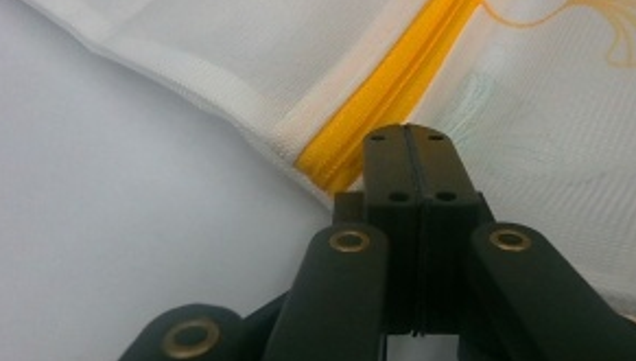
Query: Check if the spot at (149, 189) is closer to camera than the spot at (586, 180).
A: Yes B: No
Result: B: No
Query: Check if the spot at (501, 191) is closer to camera than the spot at (151, 68).
A: Yes B: No
Result: A: Yes
Query: Check if the spot at (398, 289) is closer to camera than the spot at (108, 274).
A: No B: Yes
Result: B: Yes
